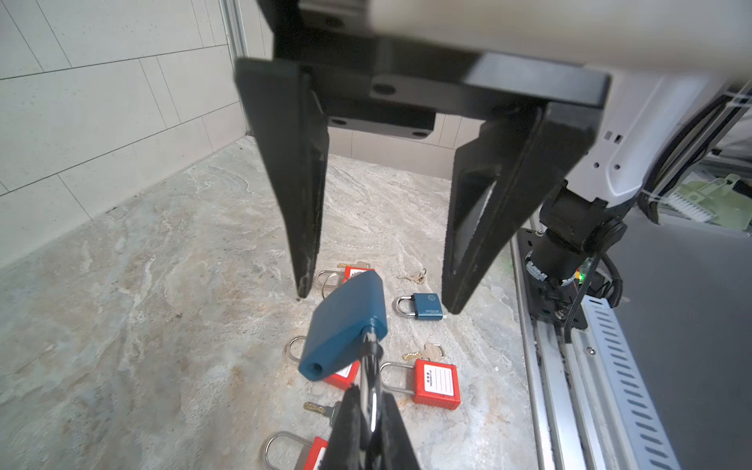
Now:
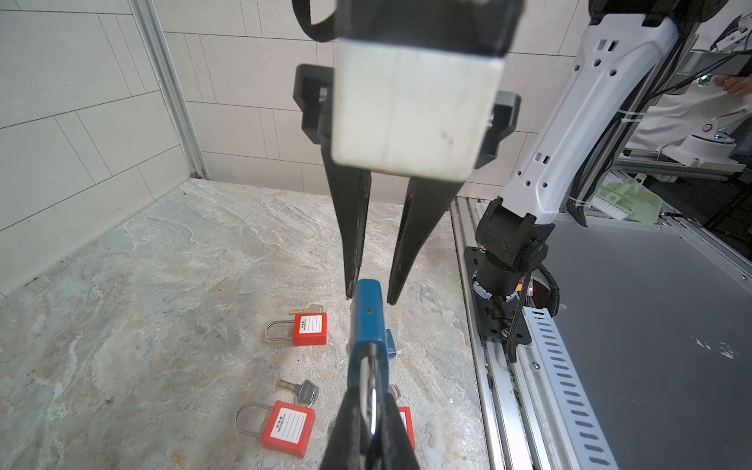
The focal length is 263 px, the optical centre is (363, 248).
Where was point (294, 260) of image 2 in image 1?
[343, 220]
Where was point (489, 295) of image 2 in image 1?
[544, 276]
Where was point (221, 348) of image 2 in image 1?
[275, 287]
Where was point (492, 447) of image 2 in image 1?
[538, 418]
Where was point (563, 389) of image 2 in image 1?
[619, 378]
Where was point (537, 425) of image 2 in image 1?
[588, 406]
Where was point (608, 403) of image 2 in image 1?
[671, 400]
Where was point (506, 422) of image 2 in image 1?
[554, 398]
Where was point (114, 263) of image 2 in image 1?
[180, 202]
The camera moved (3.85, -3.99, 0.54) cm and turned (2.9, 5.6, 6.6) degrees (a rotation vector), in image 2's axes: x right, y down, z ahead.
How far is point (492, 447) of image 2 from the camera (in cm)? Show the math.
In image 1: (538, 418)
Lens distortion: small, but non-square pixels can throw off triangulation
Estimated depth ≈ 28.8 cm
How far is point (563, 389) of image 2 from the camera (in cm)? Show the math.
In image 1: (619, 378)
Lens distortion: small, but non-square pixels can throw off triangulation
Estimated depth ≈ 33.5 cm
